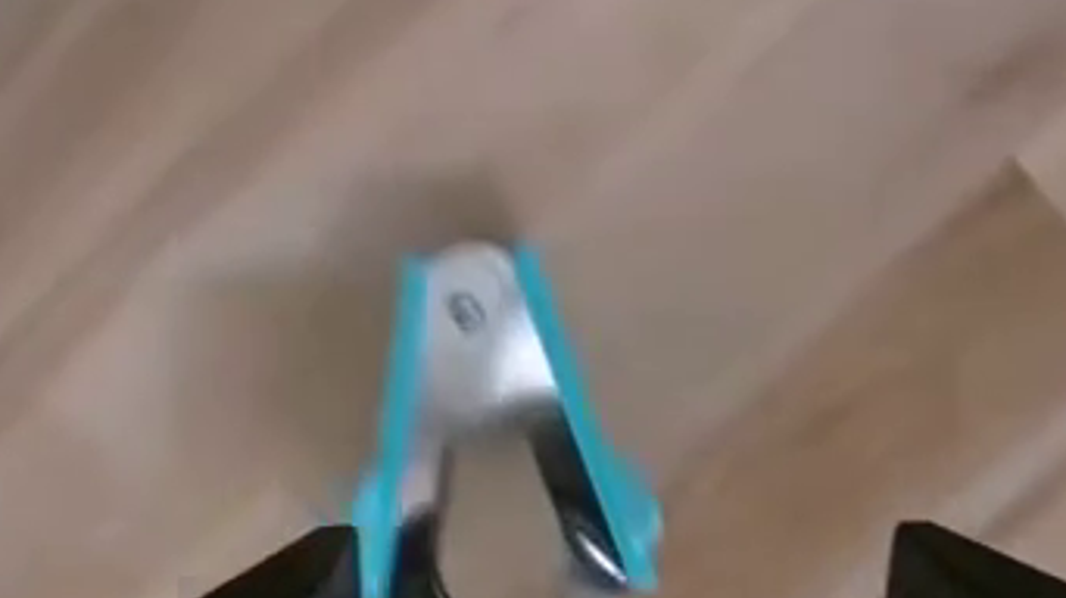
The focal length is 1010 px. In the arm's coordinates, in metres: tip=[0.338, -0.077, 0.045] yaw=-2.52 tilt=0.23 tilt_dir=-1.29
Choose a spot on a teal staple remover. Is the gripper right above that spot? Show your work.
Teal staple remover: at (478, 347)
Going straight down, the gripper lands at: (597, 483)
Error right in the picture ≈ -0.017 m
Error up in the picture ≈ 0.019 m
Picture right, in the arm's axes = (cos(yaw), sin(yaw)) = (cos(-2.52), sin(-2.52)) = (-0.813, -0.582)
Picture up, in the arm's axes = (-sin(yaw), cos(yaw)) = (0.582, -0.813)
Move = error right * picture right + error up * picture up = -0.017 * (-0.813, -0.582) + 0.019 * (0.582, -0.813) = (0.025, -0.006) m
Goal = tip + move = (0.338, -0.077) + (0.025, -0.006) = (0.363, -0.083) m
Distance to move = sqrt(0.025^2 + (-0.006)^2) = 0.026 m
Lined up (within 0.02 m)? 0.026 >= 0.02, so no
